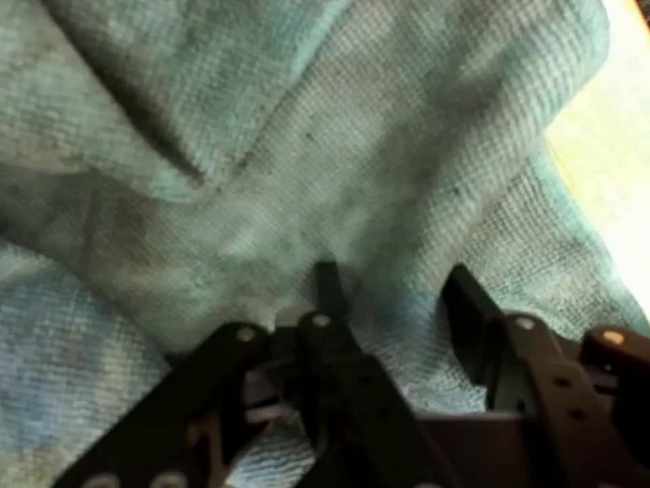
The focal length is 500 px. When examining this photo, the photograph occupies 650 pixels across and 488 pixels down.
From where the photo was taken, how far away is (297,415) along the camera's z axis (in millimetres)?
123

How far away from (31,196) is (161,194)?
0.042m

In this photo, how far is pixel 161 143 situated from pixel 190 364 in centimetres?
5.8

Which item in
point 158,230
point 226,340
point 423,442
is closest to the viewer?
point 423,442

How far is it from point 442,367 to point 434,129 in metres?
0.070

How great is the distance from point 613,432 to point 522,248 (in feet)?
0.253

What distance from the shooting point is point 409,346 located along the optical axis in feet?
0.488

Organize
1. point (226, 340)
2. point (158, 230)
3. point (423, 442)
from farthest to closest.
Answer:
point (158, 230), point (226, 340), point (423, 442)

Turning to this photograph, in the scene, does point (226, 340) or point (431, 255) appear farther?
point (431, 255)

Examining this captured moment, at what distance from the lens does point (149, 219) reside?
0.462ft

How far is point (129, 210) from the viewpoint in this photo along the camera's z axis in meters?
0.140

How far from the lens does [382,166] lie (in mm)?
144

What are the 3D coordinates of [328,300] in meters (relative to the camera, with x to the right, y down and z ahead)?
(0.001, 0.016, 0.139)

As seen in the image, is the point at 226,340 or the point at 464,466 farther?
the point at 226,340

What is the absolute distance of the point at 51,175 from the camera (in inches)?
5.44

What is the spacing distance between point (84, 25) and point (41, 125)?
0.025 m

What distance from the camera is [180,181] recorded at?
13.1 cm

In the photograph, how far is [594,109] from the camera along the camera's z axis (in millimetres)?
145

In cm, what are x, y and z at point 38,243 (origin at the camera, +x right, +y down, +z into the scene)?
(-8.4, 0.0, 14.2)

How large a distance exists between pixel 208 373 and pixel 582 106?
125 millimetres

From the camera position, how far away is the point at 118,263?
144 mm

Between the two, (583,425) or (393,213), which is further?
(393,213)

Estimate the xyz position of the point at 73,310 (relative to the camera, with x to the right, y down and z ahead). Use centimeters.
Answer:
(-6.9, 1.8, 13.4)
